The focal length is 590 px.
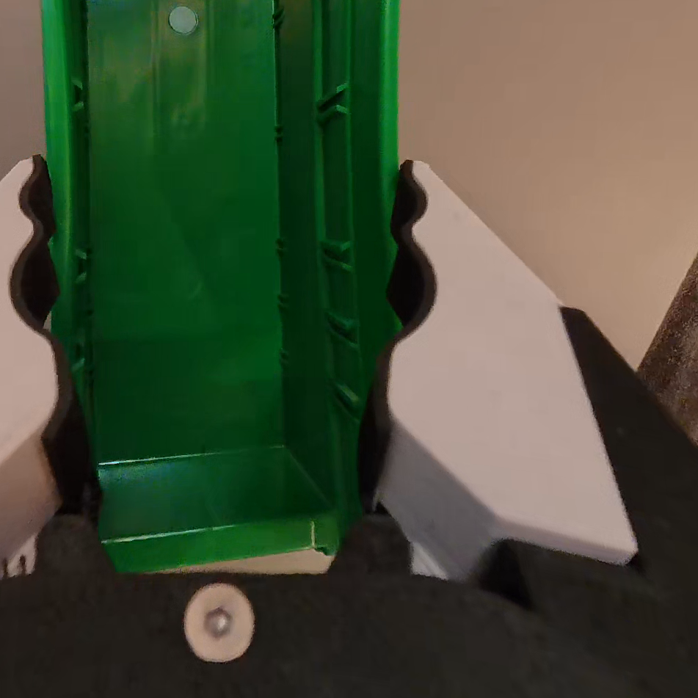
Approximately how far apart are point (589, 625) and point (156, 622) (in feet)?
0.127

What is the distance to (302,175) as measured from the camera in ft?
0.638

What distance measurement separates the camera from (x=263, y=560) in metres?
0.364

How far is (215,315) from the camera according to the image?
0.218m

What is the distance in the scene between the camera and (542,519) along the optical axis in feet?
0.237

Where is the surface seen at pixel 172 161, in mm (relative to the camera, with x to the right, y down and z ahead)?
(-64, -69, 199)

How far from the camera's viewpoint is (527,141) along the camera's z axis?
356mm

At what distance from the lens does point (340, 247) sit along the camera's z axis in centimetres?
17.6

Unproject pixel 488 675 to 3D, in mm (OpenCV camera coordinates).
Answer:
(10, 24, 57)

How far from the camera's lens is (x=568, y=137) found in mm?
365

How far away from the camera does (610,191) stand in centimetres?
38.6

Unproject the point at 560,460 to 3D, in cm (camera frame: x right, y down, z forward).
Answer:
(2.3, 1.1, 7.8)

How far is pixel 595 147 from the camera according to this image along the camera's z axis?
14.74 inches
